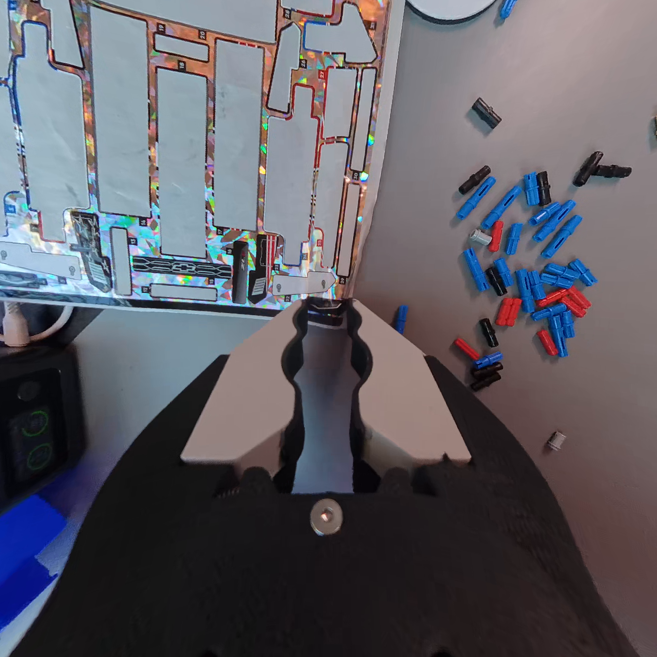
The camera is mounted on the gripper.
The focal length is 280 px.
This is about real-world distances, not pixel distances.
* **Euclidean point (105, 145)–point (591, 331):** 26.5 cm
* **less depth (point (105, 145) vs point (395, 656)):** Point (395, 656)
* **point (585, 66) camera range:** 13.7 cm
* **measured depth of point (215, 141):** 13.4 cm
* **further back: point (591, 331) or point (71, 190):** Point (591, 331)
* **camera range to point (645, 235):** 14.7 cm
